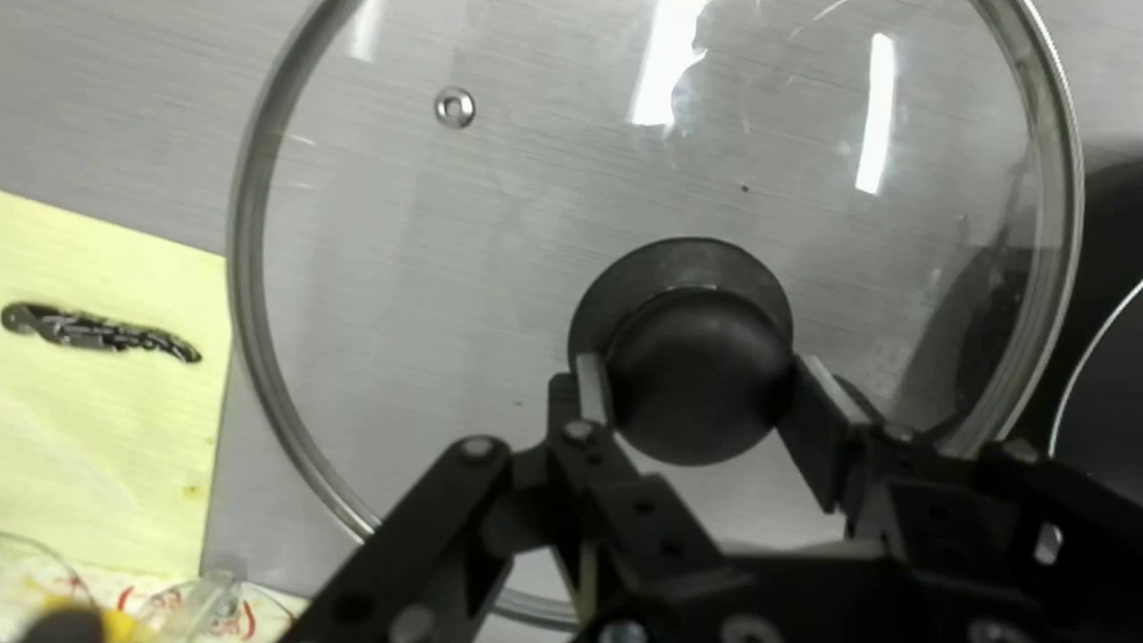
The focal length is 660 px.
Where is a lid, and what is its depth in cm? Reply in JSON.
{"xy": [494, 139], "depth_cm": 37.4}
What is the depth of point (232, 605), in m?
0.468
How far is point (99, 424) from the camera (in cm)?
43.9
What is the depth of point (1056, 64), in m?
0.177
